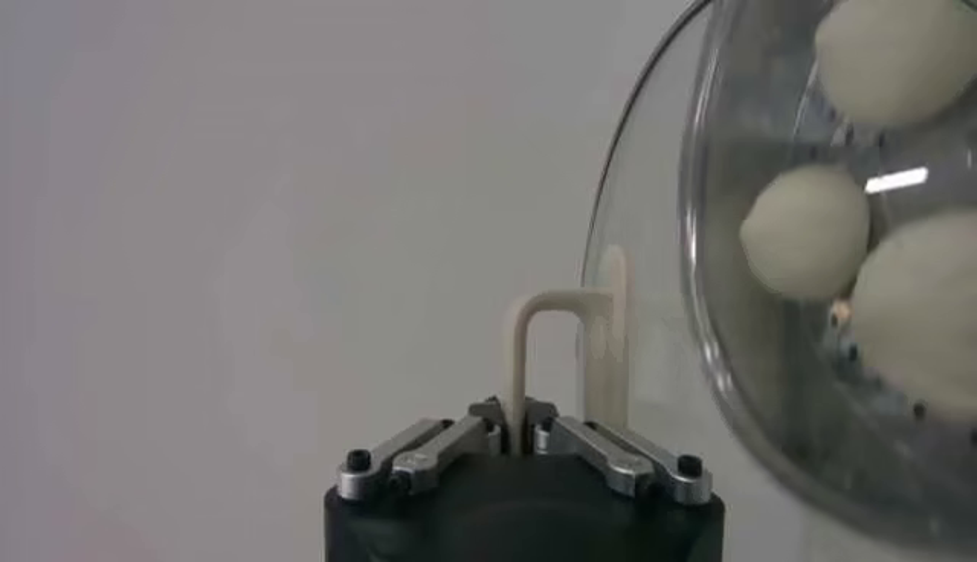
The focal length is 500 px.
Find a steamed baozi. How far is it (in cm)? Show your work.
Location: (805, 231)
Edge pixels: (804, 167), (804, 300)
Apparent size = 300 - 167 = 133 px
Actual size ≈ 7.9 cm
Distance from the camera = focal length · actual size / apparent size = 500 · 7.9 / 133 = 29.7 cm
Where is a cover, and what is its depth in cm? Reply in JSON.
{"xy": [657, 231], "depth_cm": 51.2}
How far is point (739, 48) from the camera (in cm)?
28.8
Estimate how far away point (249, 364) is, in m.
0.512
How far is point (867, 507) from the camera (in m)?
0.196
